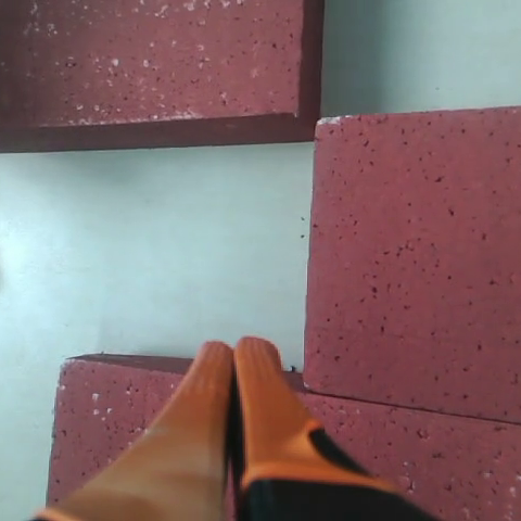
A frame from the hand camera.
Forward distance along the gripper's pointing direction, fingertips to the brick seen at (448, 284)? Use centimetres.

About 8.6 centimetres.

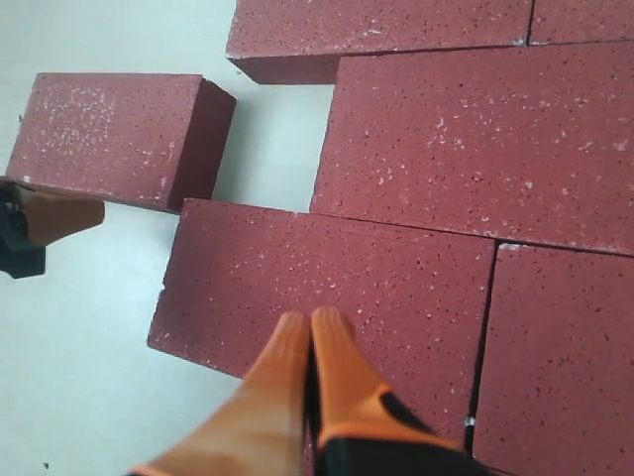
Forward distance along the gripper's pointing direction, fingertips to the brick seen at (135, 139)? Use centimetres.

About 34.1 centimetres.

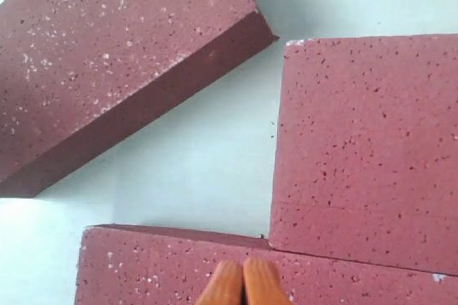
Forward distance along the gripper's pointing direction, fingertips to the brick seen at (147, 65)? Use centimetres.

About 16.2 centimetres.

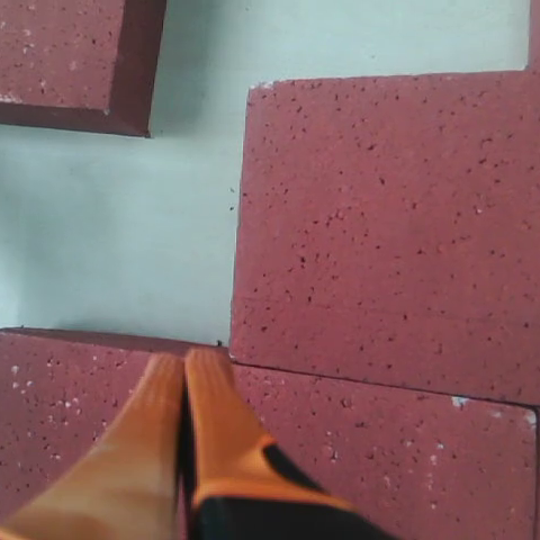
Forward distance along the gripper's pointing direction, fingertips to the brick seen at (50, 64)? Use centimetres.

About 16.0 centimetres.

